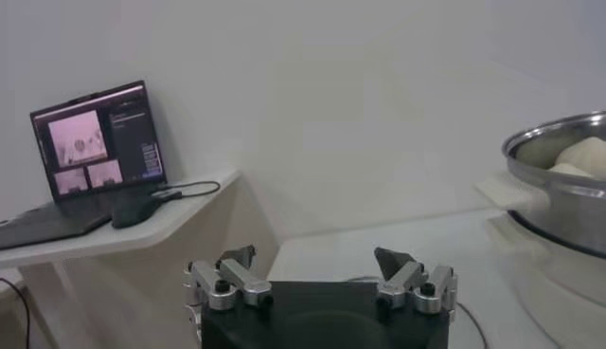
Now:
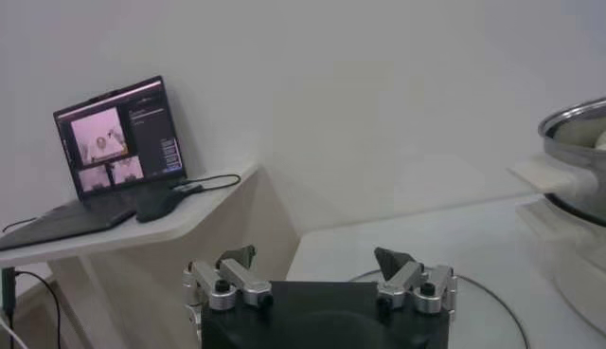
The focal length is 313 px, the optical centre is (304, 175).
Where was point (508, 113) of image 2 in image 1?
[481, 128]
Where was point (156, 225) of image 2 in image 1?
[132, 231]
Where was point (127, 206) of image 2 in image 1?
[103, 211]
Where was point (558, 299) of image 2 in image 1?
[519, 309]
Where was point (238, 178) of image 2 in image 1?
[217, 186]
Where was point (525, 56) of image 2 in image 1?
[496, 75]
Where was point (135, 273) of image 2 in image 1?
[112, 278]
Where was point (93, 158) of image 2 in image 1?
[70, 161]
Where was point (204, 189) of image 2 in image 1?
[182, 195]
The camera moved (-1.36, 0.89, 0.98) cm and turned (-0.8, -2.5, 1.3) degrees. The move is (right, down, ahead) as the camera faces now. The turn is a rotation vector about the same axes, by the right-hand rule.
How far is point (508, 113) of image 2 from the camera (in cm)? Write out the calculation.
Match in image 1: (481, 128)
Lens distortion: small
With the camera's turn undone = (481, 128) rotated by (0.8, 2.5, -1.3) degrees = (499, 118)
Parallax in x = 499 - 508 = -9 px, too small to triangulate
Depth by eye ≈ 62.7 cm
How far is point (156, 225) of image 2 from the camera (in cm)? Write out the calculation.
Match in image 1: (132, 231)
Lens distortion: small
With the camera's turn undone = (132, 231) rotated by (0.8, 2.5, -1.3) degrees = (151, 229)
Parallax in x = 151 - 156 = -5 px, too small to triangulate
Depth by eye ≈ 48.6 cm
